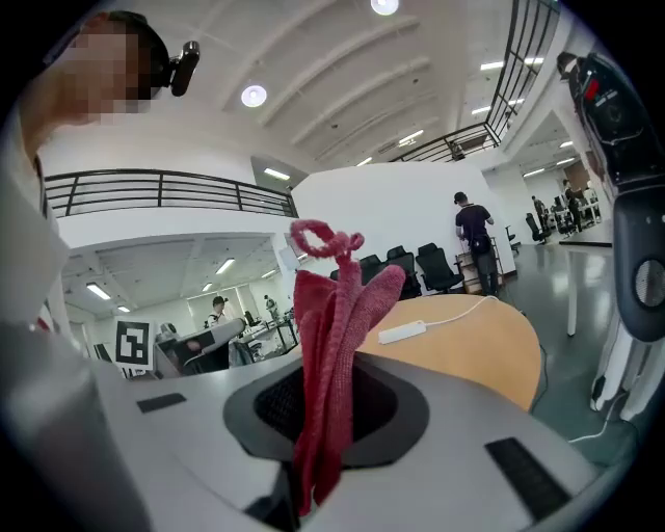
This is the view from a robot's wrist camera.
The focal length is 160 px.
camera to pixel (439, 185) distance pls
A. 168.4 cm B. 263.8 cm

B. 263.8 cm

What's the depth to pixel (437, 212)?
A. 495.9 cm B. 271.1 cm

B. 271.1 cm

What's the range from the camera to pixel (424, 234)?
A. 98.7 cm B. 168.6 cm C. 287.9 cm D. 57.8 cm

C. 287.9 cm

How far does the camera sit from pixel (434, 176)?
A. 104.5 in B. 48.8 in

A. 104.5 in

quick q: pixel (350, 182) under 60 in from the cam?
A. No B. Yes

A. No

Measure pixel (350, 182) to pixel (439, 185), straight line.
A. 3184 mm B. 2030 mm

B. 2030 mm

